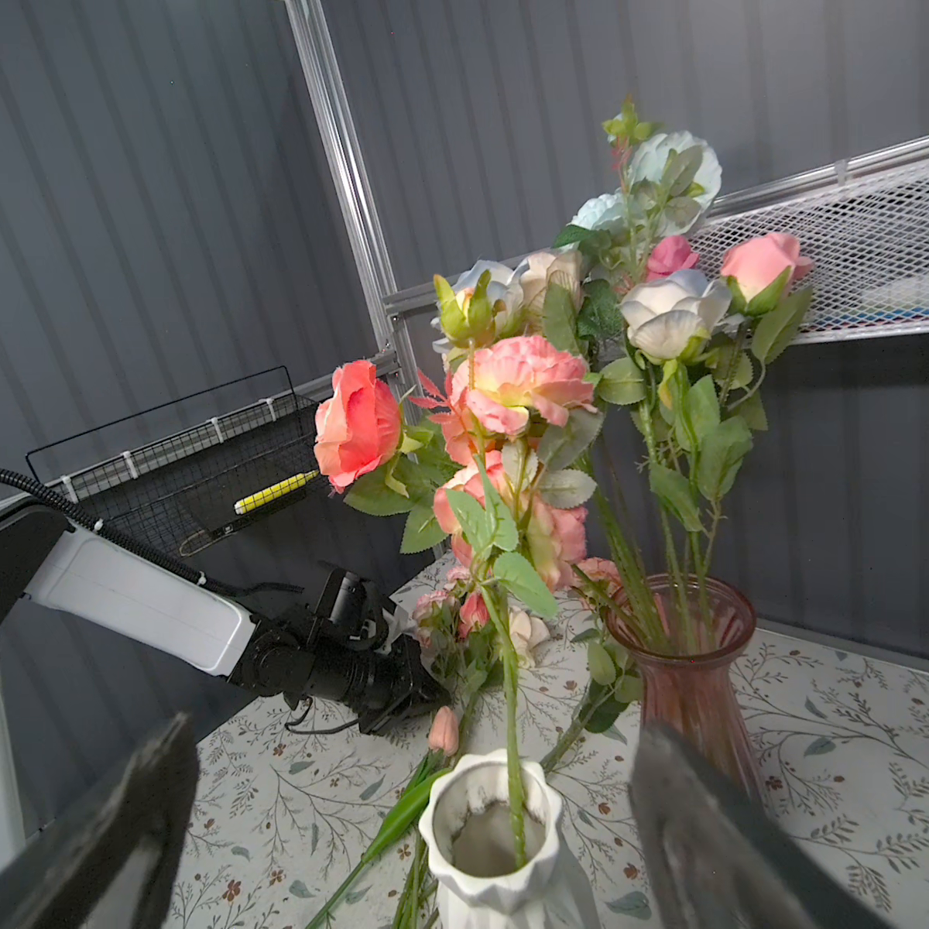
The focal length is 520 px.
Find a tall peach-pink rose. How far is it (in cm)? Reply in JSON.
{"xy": [515, 375], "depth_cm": 24.3}
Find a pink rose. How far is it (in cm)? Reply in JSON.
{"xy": [361, 414], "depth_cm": 31.3}
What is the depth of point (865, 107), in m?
0.437
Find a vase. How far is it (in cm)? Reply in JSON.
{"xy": [490, 895], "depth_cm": 22.5}
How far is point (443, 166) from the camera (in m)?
0.775
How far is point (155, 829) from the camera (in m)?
0.076
